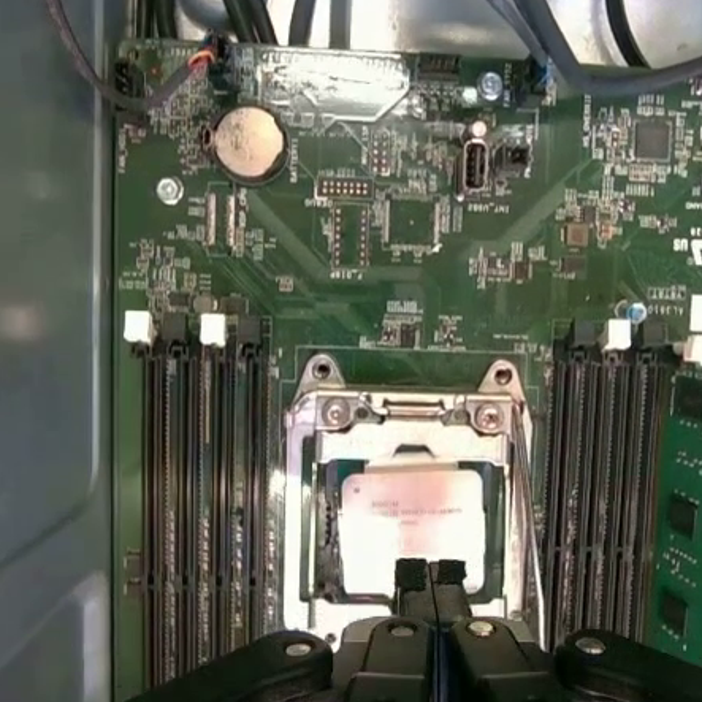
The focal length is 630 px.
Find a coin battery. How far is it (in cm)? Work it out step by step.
Position in the image: (251, 144)
Edge pixels: (228, 111), (269, 172)
Span in the image = sqrt((269 - 228)**2 + (172 - 111)**2) = 73 px
Actual span ~ 2.1 cm
Depth = focal length * actual span / span in the image = 630 * 2.1 / 73 = 18.1 cm
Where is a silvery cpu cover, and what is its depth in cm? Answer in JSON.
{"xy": [409, 415], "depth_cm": 18.9}
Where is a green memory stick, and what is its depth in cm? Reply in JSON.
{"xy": [682, 496], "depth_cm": 18.4}
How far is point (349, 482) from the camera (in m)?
0.187
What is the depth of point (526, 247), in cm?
19.4
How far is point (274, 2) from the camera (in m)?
0.200
